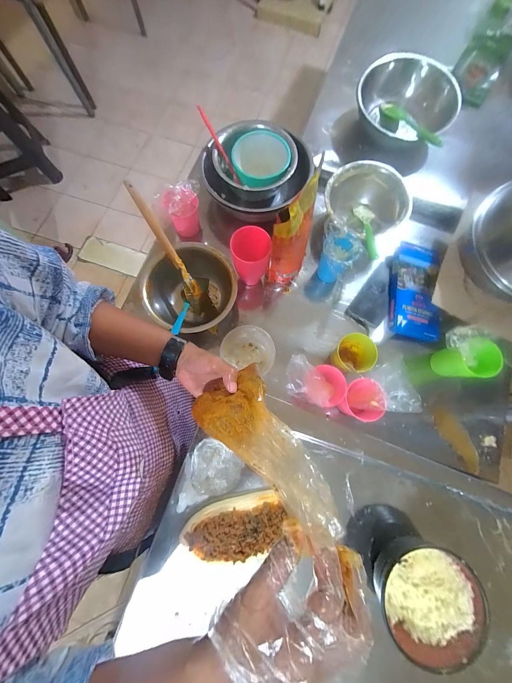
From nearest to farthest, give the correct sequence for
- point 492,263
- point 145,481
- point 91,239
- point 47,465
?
point 47,465, point 145,481, point 492,263, point 91,239

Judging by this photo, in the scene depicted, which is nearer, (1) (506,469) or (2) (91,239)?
(1) (506,469)

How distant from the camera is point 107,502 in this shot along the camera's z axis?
248 millimetres

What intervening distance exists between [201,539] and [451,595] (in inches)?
14.97

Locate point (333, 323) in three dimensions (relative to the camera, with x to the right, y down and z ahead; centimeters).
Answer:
(18.2, -4.2, 59.6)

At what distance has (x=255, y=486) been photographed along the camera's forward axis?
431mm

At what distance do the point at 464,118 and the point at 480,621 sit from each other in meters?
1.11

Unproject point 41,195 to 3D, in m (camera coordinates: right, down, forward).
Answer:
(-1.173, -0.796, 1.376)

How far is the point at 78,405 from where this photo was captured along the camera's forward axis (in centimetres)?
23.3

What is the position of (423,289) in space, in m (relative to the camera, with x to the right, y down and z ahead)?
(0.391, -0.122, 0.588)

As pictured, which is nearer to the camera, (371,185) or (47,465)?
(47,465)

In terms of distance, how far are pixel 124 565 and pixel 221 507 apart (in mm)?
159

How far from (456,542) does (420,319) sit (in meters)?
0.41

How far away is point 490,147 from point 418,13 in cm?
67.7

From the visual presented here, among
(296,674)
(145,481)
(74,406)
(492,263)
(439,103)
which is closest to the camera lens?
(296,674)

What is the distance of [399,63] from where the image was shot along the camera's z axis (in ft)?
2.01

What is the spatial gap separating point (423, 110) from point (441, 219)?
0.888 feet

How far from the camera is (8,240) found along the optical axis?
22.9 centimetres

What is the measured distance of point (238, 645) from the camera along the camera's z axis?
7.13 inches

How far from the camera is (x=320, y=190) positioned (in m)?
0.68

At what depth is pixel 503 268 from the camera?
486mm

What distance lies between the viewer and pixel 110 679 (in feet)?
0.74

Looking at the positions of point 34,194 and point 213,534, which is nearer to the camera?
point 213,534
